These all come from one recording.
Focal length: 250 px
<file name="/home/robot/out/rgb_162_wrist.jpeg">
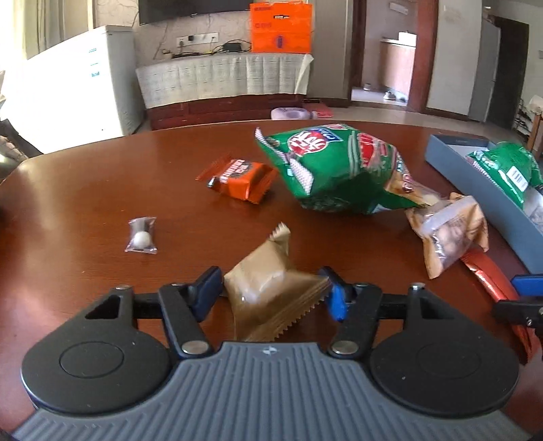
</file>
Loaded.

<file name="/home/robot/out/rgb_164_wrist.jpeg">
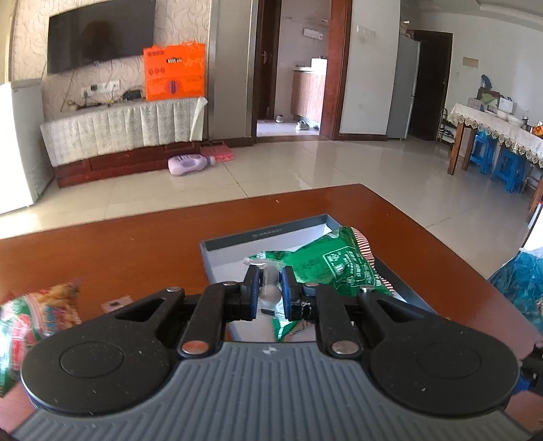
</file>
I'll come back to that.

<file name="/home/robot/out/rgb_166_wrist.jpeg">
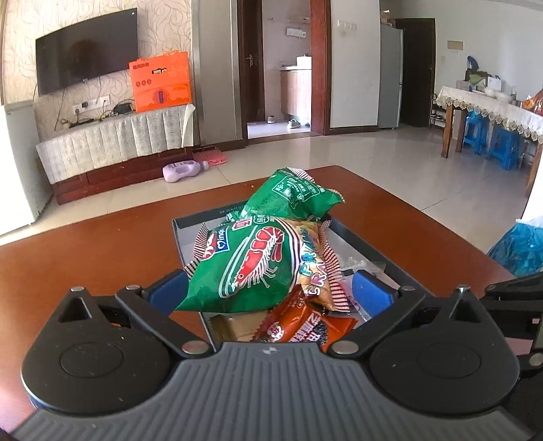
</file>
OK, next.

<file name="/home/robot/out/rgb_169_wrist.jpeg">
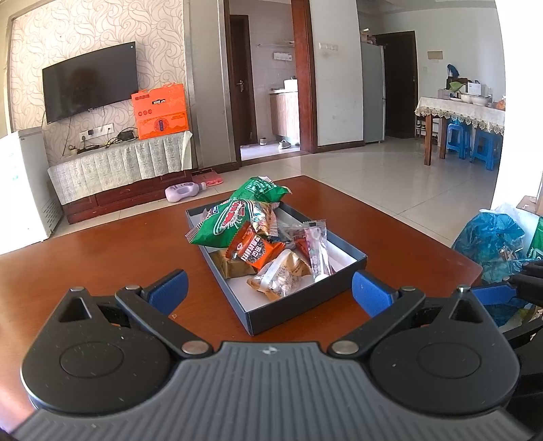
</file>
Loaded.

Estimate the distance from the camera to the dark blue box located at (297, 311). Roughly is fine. 27 cm
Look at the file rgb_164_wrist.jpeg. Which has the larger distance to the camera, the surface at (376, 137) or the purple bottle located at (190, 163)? the surface at (376, 137)
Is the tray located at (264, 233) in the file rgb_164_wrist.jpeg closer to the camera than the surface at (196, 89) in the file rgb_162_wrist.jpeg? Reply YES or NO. YES
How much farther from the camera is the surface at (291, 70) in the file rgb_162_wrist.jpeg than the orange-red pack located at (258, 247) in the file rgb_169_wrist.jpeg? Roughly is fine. 121 cm
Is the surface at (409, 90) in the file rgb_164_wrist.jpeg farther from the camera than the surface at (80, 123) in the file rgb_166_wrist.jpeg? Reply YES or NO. YES
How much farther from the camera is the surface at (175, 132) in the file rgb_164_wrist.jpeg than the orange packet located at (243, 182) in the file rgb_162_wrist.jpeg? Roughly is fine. 132 cm
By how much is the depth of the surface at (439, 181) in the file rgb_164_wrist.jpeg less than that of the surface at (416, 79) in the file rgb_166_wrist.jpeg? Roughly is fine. 143 cm
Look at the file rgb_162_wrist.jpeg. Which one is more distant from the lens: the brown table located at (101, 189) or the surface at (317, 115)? the surface at (317, 115)
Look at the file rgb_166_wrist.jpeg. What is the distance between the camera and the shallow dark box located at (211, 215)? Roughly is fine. 30 cm
